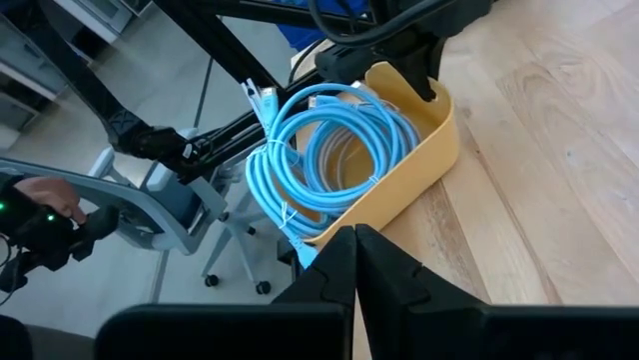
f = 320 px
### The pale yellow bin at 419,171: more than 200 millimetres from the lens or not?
Yes.

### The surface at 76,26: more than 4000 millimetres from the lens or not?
Yes.

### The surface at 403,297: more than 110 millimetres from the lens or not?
No.

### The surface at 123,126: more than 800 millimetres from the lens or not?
No.

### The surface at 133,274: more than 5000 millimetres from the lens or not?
No.

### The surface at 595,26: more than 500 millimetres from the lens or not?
No.

